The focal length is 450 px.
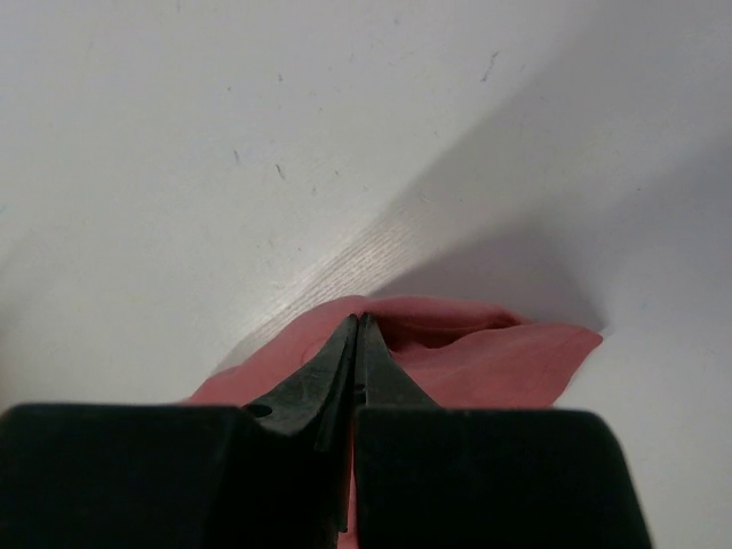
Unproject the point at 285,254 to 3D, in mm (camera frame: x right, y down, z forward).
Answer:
(-63, -12, 316)

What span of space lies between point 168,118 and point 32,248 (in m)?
0.195

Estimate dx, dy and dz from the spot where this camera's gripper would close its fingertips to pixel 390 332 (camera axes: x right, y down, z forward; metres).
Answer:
(0.014, 0.015, 0.105)

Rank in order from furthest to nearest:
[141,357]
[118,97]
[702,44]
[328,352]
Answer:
[141,357], [118,97], [702,44], [328,352]

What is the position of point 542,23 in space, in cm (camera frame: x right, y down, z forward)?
(9.1, -13.6, 24.3)

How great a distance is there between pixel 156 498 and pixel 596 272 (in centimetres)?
26.3

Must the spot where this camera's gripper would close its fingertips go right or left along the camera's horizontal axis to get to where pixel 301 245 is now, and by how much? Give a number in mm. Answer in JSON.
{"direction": "left", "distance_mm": 46}

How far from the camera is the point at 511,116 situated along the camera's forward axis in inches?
10.04

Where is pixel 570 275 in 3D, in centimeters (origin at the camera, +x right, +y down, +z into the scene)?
(11.2, 0.2, 25.7)

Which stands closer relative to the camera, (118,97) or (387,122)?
(387,122)

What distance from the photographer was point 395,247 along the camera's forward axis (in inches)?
11.39

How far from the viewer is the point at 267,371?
1.038ft

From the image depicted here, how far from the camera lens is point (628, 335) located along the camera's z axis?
25.2 cm

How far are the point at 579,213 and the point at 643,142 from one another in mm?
48

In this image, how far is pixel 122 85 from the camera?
0.342m

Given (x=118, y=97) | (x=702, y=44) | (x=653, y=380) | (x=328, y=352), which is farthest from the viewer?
(x=118, y=97)

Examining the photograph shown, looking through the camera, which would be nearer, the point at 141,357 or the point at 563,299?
the point at 563,299

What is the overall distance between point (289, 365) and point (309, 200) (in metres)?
0.112

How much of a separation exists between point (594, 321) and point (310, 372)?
0.696 ft

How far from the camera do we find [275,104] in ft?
0.992

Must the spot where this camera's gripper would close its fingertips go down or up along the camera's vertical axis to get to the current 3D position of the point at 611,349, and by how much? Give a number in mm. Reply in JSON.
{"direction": "down", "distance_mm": 26}

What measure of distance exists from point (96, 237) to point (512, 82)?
343mm

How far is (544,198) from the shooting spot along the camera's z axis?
256 mm

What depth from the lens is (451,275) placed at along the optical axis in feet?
0.919

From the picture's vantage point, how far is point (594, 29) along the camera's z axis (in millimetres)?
235

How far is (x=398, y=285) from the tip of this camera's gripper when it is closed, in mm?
144

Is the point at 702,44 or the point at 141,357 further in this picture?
the point at 141,357
